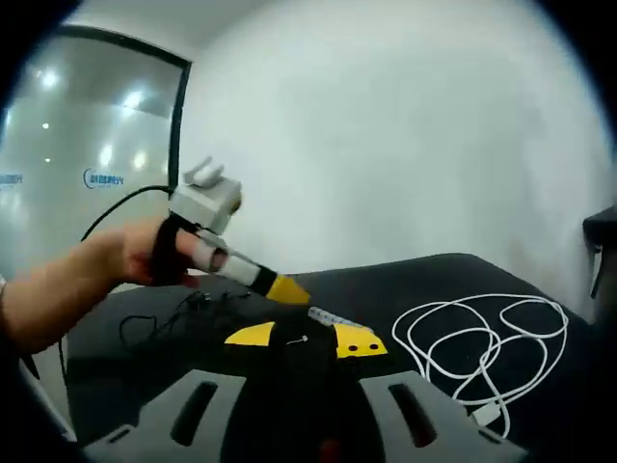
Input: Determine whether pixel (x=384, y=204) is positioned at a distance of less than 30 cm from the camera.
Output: no
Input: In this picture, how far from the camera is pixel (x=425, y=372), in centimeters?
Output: 11.6
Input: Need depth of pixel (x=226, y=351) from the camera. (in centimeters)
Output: 7.2
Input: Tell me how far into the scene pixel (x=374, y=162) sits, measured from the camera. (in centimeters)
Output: 56.1
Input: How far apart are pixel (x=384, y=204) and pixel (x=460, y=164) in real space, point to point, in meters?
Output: 0.274
